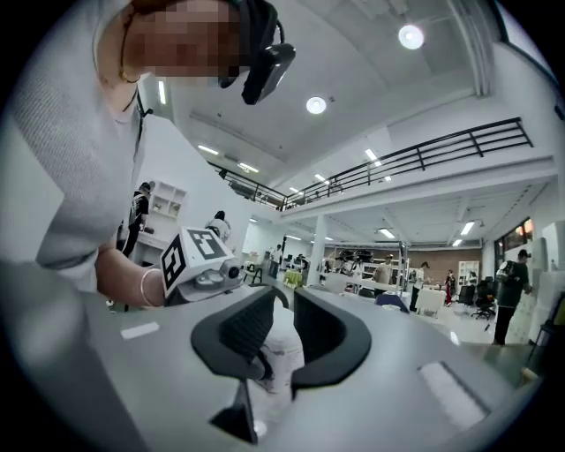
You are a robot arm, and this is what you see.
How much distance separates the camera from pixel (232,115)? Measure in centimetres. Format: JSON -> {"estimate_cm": 448.0}
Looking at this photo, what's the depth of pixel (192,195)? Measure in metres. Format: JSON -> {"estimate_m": 2.704}
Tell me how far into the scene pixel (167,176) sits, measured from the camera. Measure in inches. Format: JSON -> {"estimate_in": 92.6}
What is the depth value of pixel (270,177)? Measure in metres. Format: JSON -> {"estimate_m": 8.323}
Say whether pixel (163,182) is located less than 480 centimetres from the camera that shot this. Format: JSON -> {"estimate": true}
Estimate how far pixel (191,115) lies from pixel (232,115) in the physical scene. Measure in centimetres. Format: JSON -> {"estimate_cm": 208.8}
